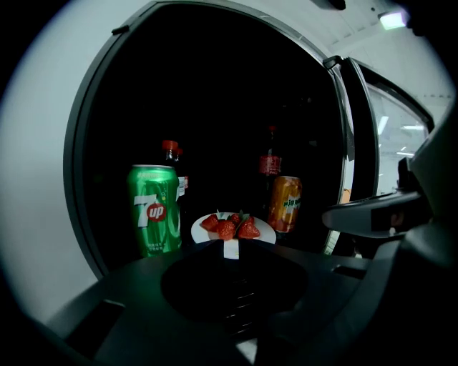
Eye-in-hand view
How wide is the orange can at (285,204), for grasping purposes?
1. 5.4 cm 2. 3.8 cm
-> 1
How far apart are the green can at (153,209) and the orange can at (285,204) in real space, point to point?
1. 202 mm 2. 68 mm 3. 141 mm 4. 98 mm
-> 1
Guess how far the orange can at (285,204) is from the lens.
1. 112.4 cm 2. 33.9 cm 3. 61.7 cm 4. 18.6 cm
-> 4
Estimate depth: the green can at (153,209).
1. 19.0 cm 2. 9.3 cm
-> 2
